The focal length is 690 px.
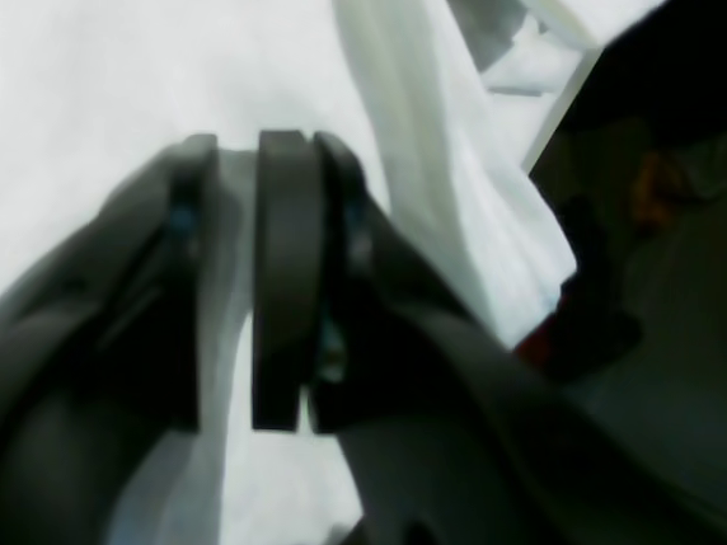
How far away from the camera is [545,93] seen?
0.713ft

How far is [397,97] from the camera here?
12.8cm

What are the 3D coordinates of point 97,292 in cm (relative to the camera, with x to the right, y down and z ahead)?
(-3.2, 0.2, 7.9)

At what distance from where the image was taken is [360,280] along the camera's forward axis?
87 mm

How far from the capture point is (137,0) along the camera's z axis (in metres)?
0.103

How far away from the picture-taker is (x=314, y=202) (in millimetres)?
95

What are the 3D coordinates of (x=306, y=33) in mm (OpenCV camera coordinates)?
(-10, -43, 120)

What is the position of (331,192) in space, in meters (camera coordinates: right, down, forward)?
(-0.005, -0.012, 0.099)

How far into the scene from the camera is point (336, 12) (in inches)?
4.81

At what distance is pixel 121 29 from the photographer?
0.103 m

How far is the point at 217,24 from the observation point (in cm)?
11.2

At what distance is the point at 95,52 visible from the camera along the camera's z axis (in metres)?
0.102
